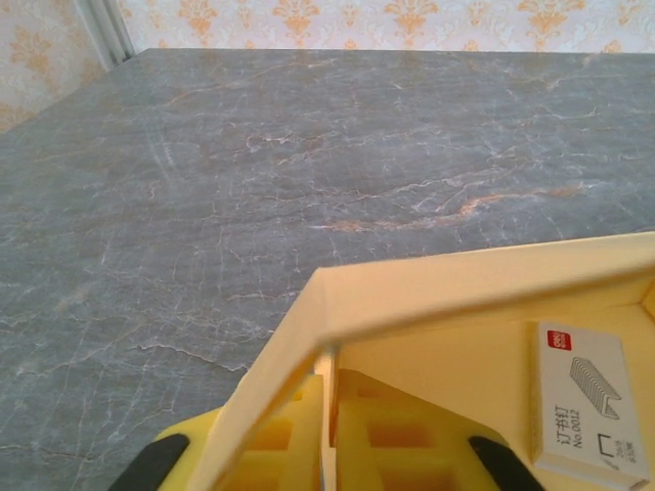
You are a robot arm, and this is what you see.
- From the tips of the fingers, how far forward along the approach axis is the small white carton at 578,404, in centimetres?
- around 4 cm
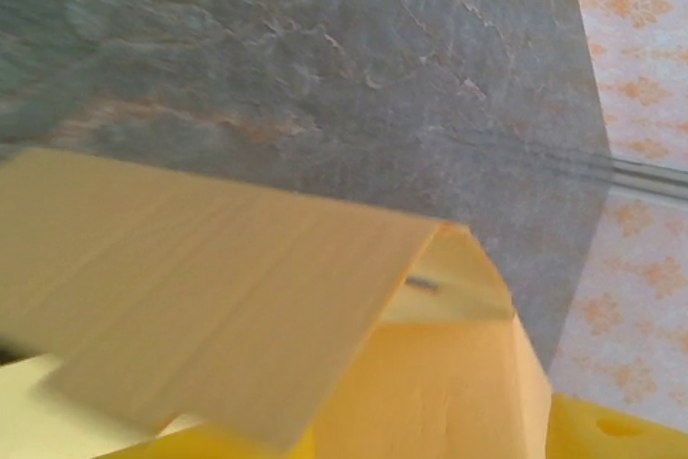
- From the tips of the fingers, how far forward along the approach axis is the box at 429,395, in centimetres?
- around 1 cm
